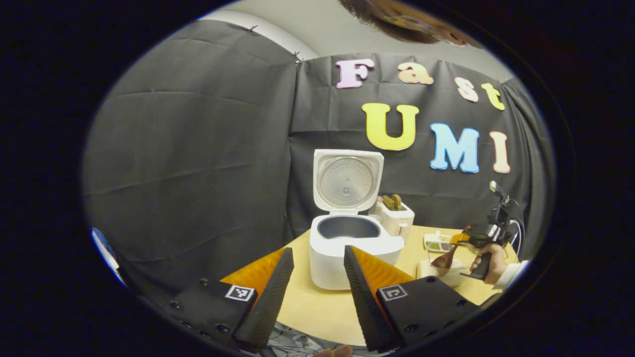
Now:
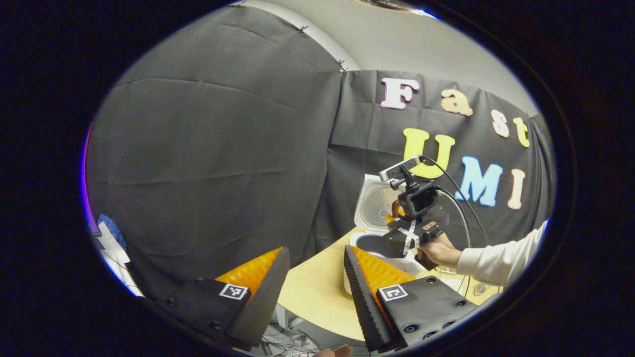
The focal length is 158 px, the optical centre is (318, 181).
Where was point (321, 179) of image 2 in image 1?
[287, 169]
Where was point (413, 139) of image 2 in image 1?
[373, 113]
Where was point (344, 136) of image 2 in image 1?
[304, 122]
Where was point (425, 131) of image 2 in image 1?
[385, 103]
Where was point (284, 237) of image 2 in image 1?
[256, 232]
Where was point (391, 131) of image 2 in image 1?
[350, 110]
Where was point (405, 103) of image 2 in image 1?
[361, 81]
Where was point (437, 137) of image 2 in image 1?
[399, 107]
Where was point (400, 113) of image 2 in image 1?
[357, 91]
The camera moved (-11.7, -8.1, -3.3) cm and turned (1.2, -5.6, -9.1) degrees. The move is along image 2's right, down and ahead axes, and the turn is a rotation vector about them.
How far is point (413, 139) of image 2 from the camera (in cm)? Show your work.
Match in image 1: (373, 113)
Lens distortion: too large to triangulate
Estimated depth ≈ 85.2 cm
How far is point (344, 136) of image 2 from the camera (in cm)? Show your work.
Match in image 1: (304, 122)
Lens distortion: too large to triangulate
Estimated depth ≈ 111.6 cm
